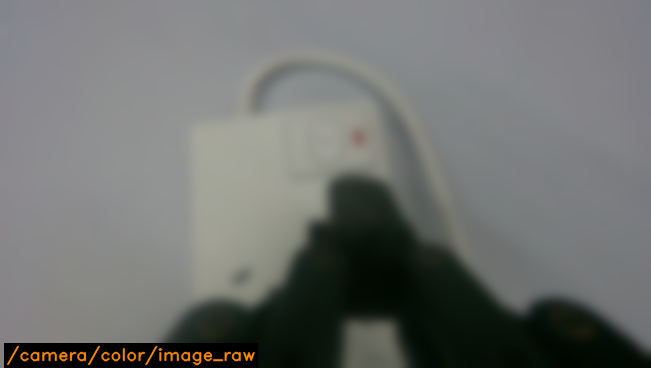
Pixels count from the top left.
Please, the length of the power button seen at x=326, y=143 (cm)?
1.8 cm
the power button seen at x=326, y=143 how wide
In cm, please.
1.3 cm
